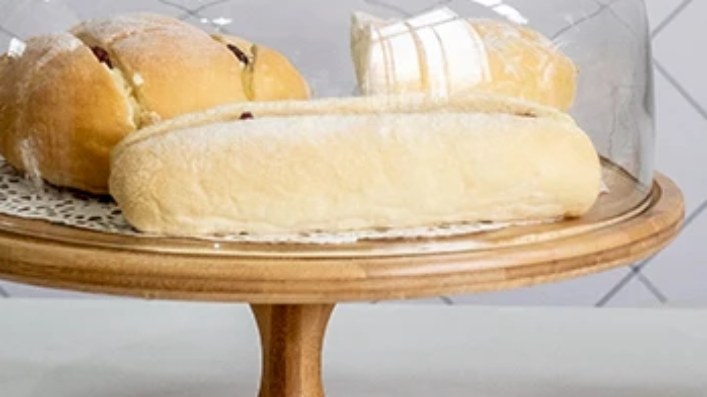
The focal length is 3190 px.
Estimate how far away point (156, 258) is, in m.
1.198
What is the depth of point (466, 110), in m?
1.271
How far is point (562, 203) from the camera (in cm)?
126.7
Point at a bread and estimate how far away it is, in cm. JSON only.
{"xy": [353, 169], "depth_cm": 123.4}
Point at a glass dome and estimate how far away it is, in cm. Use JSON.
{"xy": [274, 5], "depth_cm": 130.8}
